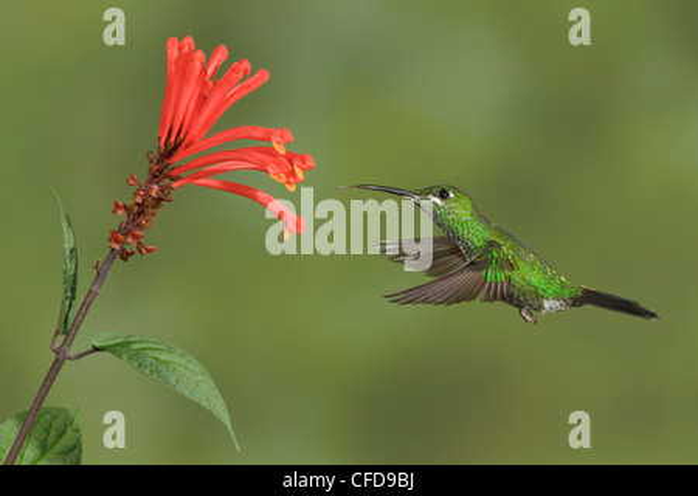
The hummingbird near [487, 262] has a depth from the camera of twenty inches.
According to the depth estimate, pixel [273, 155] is seventeen inches from the camera.
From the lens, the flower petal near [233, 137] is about seventeen inches away.
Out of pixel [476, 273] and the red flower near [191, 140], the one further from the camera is pixel [476, 273].
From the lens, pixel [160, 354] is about fifteen inches away.
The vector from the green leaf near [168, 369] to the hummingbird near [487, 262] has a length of seven inches.
